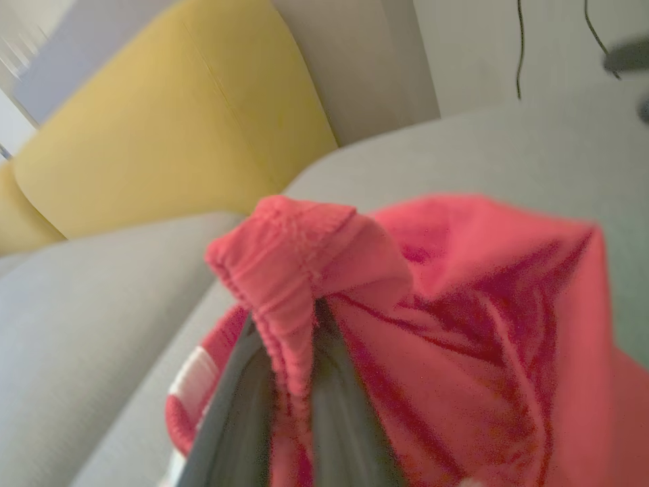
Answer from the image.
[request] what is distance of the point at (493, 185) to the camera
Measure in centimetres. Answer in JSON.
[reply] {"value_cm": 30.1}
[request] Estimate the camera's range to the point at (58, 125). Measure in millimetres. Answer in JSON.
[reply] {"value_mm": 797}
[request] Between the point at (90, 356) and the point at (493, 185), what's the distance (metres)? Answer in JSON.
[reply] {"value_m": 0.512}
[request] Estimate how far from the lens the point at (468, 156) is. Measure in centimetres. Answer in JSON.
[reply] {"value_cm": 35.9}
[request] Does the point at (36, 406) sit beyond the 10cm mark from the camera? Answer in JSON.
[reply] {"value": true}
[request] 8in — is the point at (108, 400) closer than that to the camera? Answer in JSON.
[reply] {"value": false}
